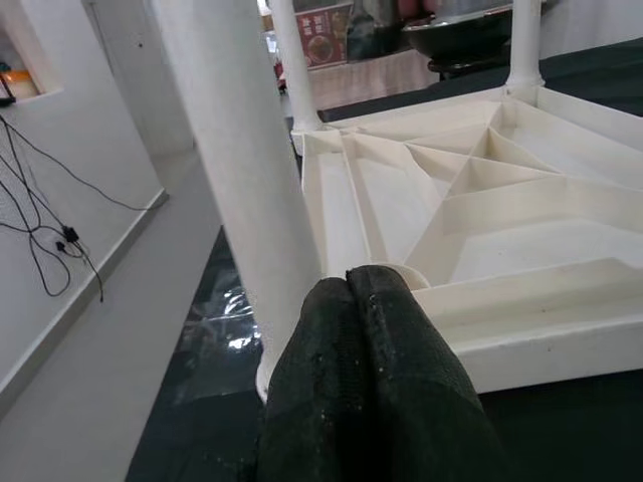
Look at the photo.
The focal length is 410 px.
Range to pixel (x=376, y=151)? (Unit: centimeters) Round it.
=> Approx. 50 cm
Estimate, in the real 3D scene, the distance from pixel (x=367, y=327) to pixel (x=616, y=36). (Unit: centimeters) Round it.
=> Approx. 117 cm
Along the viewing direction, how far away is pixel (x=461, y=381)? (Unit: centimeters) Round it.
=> Approx. 6 cm
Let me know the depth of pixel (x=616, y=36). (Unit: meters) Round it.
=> Approx. 0.93 m
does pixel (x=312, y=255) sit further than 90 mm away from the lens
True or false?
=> True
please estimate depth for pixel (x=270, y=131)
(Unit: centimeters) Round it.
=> Approx. 12 cm
